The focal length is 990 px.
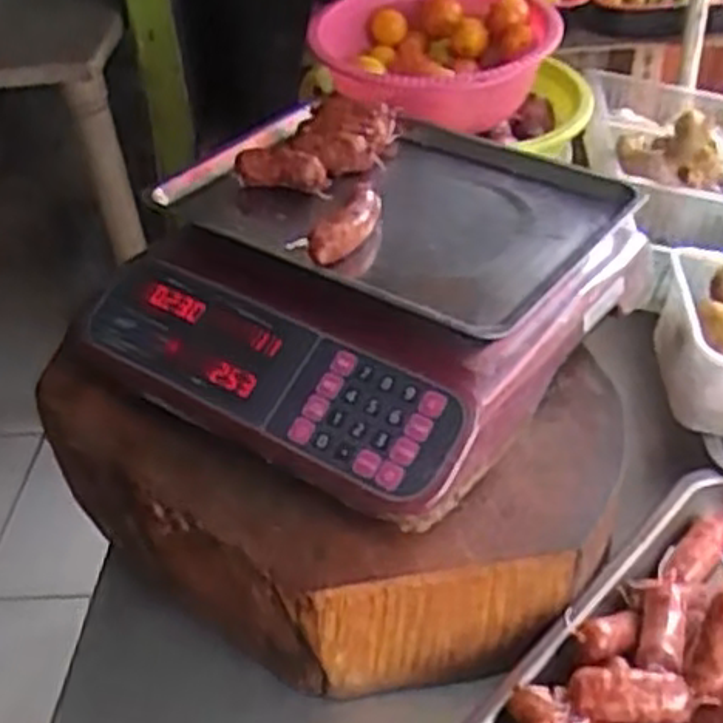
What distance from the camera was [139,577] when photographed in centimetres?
71.3

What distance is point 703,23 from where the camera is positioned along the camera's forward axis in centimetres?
108.6

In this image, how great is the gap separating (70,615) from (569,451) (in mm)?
1119

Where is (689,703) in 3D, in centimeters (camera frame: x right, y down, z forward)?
(19.0, 19.8, 56.6)

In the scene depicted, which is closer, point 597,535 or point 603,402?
point 597,535

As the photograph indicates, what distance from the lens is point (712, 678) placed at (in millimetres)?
562

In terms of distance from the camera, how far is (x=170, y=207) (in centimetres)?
76.0

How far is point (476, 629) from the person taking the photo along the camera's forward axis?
0.632m

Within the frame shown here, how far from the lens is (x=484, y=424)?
2.094 ft

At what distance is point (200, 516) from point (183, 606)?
9.1cm

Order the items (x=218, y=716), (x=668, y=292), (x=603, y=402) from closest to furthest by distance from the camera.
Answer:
(x=218, y=716) → (x=603, y=402) → (x=668, y=292)

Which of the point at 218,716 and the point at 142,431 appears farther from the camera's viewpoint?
the point at 142,431

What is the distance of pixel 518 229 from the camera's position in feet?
2.381

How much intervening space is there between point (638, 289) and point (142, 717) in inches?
18.76

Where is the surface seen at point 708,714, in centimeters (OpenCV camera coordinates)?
(20.2, 20.6, 57.1)

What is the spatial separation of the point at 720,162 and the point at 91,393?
2.025ft

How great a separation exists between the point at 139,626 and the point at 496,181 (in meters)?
0.437

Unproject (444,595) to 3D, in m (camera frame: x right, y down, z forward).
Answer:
(0.052, 0.147, 0.619)

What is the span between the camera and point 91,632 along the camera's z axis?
69.6 centimetres

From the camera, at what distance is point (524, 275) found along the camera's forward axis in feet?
2.253

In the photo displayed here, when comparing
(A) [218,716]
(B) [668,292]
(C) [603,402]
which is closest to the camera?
(A) [218,716]

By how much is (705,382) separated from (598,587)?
184mm

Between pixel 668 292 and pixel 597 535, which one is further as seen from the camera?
pixel 668 292
